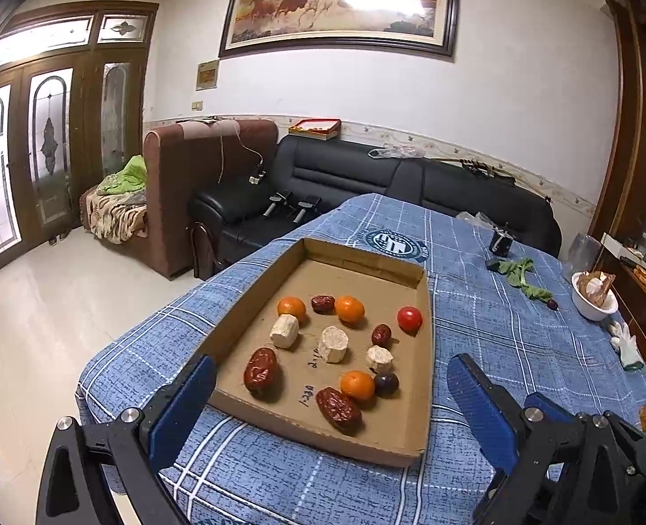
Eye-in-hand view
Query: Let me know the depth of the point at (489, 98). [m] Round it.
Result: About 1.22 m from the camera.
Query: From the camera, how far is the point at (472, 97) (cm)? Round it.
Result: It's about 127 cm away.
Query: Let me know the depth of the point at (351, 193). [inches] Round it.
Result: Its depth is about 60 in.
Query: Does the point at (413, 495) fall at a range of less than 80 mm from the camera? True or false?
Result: false
